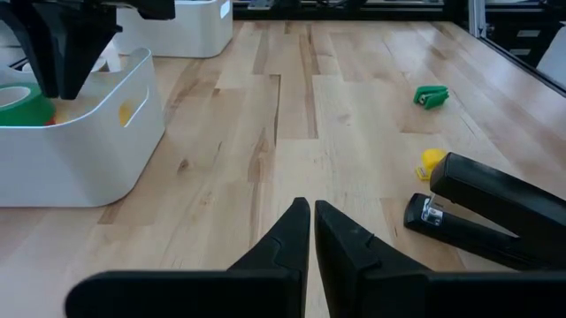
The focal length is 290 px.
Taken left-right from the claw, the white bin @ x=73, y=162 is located 152 mm to the left.
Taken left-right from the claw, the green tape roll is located 239 mm to the left.
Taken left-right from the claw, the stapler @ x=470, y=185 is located 104 mm to the right.
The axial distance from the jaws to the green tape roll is 154 mm.
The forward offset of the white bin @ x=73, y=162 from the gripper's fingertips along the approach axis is 81 mm.
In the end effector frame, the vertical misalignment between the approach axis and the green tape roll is 14 mm up.
